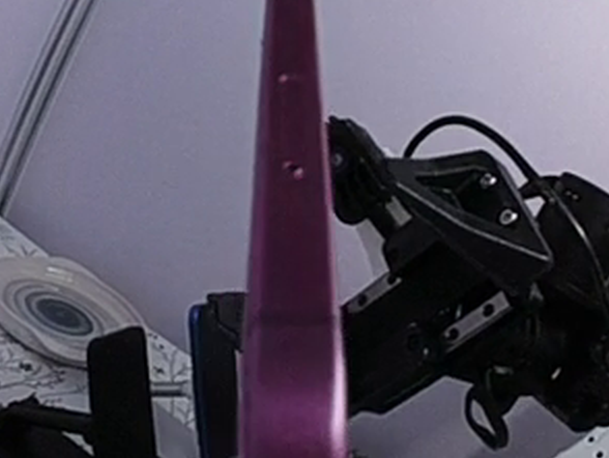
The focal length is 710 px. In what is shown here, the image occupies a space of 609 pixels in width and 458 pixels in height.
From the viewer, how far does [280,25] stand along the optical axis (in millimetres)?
100

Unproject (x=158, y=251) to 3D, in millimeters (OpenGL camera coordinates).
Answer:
(-183, -30, -877)

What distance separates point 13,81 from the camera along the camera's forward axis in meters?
0.871

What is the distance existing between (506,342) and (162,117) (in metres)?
0.639

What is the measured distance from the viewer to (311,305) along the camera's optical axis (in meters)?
0.067

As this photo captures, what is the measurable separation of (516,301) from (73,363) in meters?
0.482

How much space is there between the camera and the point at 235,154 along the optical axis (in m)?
0.839

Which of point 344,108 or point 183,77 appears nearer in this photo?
point 344,108

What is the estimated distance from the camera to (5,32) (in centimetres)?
80.7

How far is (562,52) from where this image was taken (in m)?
0.716

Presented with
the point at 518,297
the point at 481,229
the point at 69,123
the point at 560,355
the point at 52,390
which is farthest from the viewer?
the point at 69,123

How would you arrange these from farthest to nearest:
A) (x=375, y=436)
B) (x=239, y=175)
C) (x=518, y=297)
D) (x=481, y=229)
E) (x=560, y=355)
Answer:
(x=239, y=175)
(x=375, y=436)
(x=560, y=355)
(x=518, y=297)
(x=481, y=229)

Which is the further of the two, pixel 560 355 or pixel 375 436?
pixel 375 436

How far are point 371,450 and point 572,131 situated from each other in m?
0.420

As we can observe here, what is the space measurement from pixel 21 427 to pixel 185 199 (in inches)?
16.19

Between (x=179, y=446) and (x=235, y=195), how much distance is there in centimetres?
32.5

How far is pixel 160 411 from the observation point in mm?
665

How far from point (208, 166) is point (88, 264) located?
22.0 cm

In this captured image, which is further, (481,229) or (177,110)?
(177,110)

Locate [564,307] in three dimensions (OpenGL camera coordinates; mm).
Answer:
(142, -46, -369)

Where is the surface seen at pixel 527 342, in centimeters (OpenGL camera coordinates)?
(11.1, -5.9, -34.1)

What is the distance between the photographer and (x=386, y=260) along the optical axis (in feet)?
1.104

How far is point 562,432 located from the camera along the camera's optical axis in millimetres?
756
